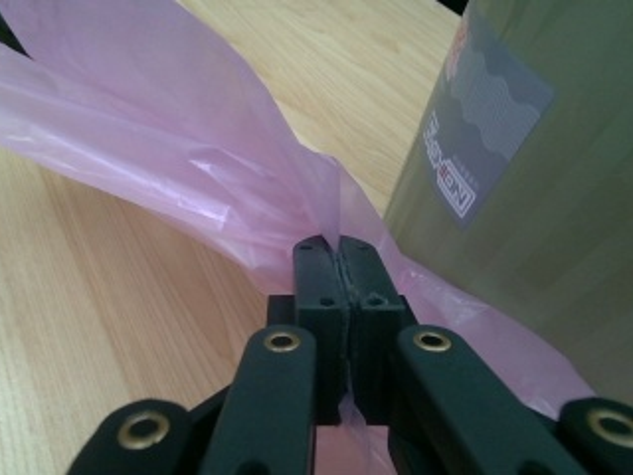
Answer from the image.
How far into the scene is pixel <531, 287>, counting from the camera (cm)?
roughly 14.4 centimetres
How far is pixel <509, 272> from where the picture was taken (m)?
roughly 0.147 metres
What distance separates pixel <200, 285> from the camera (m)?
roughly 0.187 metres
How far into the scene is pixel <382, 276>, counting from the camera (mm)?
roughly 91 millimetres
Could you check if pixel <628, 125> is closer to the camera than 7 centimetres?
no
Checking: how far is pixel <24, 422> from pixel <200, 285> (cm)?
roughly 7.9 centimetres
